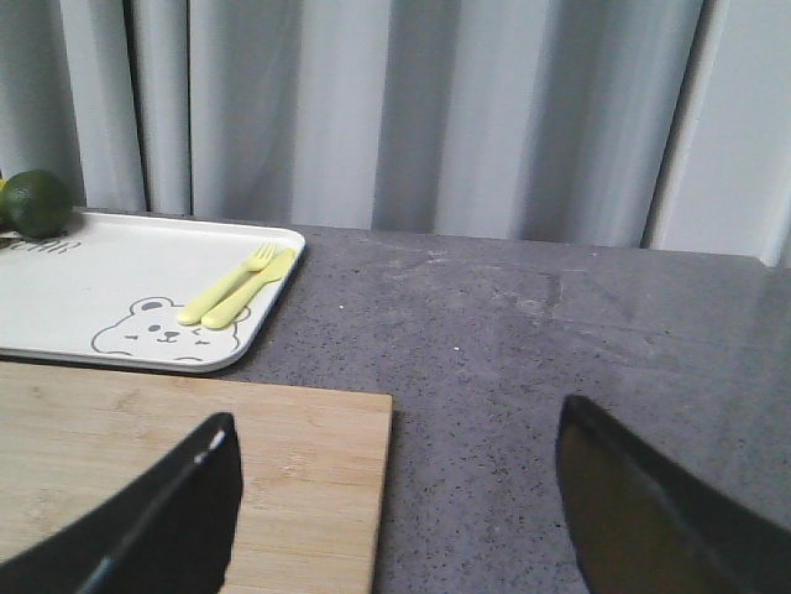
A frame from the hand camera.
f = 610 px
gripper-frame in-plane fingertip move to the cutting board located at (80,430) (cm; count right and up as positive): (-19.5, -14.5)
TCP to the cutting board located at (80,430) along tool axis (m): 0.221
